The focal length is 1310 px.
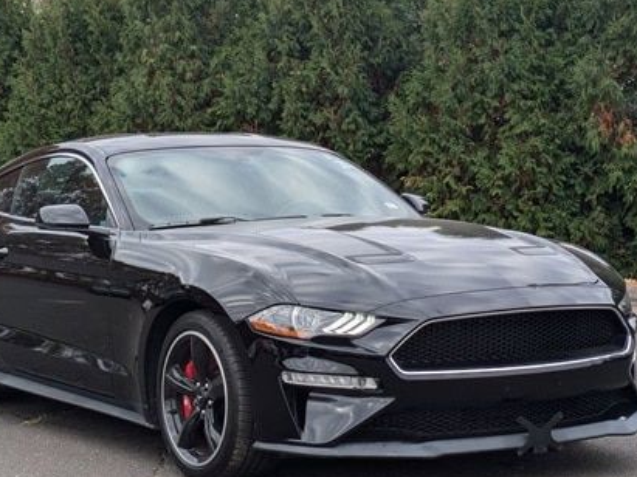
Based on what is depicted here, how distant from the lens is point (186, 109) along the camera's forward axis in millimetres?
16671

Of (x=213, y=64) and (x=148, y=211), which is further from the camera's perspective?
(x=213, y=64)

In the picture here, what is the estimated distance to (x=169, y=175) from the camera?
6732 millimetres

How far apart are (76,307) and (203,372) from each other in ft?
3.58

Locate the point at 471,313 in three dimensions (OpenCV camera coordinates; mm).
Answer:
(600, 294, 5167)

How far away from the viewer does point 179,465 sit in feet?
18.7

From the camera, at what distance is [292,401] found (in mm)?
5199

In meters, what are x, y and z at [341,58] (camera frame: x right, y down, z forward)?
(0.27, -2.12, 15.44)

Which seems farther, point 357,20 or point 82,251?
point 357,20

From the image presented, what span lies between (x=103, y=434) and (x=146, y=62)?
428 inches

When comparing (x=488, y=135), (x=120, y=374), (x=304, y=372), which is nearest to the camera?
(x=304, y=372)

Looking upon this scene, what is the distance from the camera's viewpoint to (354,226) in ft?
20.4

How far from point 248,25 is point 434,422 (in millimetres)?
11920

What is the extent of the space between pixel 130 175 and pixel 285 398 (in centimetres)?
198

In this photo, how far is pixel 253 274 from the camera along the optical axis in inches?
214

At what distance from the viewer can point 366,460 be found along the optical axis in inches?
232

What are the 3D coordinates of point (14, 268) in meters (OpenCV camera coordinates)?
(-1.62, 0.16, 6.96)

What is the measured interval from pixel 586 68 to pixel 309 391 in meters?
9.40

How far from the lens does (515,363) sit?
5.24 meters

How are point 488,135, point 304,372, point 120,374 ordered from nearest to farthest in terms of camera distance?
point 304,372 → point 120,374 → point 488,135

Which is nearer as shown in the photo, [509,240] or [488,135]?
[509,240]

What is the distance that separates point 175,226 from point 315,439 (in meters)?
1.57

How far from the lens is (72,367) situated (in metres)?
6.45
